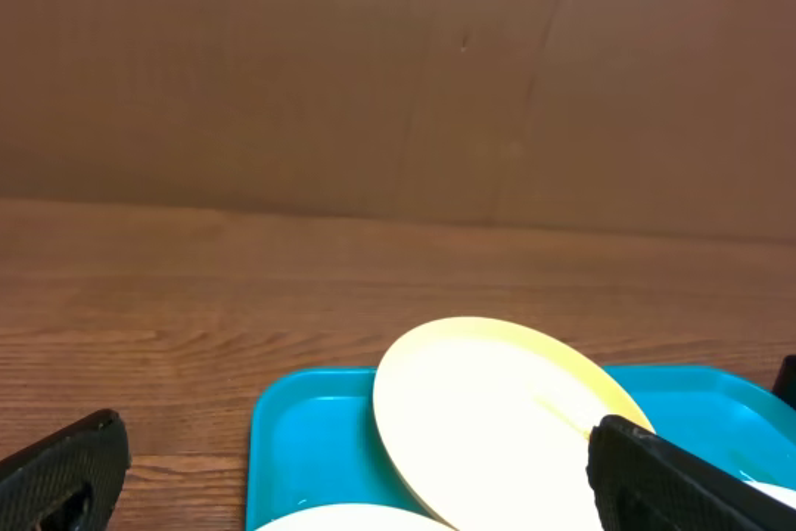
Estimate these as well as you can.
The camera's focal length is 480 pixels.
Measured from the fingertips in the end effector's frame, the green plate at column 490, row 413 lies 3.6 inches to the right, 6.6 inches down and 7.3 inches forward.
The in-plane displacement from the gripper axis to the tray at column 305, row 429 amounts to 1.3 inches to the left and 6.3 inches down.
